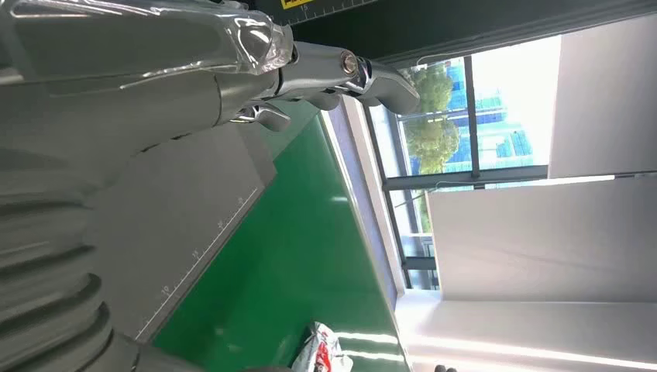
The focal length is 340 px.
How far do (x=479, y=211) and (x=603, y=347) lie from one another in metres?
1.340

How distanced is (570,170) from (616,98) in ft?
1.656

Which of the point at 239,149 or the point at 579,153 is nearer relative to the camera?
the point at 239,149

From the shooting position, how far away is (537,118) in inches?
95.16

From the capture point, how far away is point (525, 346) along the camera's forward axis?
2666mm

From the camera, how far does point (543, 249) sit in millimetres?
2595

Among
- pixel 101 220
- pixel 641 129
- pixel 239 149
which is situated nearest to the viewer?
pixel 101 220

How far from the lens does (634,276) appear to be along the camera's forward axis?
2.476m

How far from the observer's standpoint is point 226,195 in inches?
16.19

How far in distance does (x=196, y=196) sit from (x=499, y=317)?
3.233 meters

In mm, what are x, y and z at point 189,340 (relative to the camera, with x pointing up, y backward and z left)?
(-160, -349, 149)

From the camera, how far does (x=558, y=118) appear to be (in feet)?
6.883

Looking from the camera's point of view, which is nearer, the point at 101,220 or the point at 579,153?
the point at 101,220

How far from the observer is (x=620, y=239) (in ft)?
7.792

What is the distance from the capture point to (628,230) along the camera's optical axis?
91.54 inches

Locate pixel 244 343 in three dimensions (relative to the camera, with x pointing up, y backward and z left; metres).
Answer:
(-0.205, -0.440, 0.114)

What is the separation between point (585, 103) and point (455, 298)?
1.964 m

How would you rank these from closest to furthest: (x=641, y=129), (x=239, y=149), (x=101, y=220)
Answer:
(x=101, y=220) → (x=239, y=149) → (x=641, y=129)

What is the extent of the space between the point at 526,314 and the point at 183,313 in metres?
3.245

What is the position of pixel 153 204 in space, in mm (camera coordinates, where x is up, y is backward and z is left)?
(-15, -308, 164)

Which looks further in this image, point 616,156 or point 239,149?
point 616,156

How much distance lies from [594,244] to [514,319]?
2.970 feet

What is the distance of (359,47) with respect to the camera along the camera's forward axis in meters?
0.329
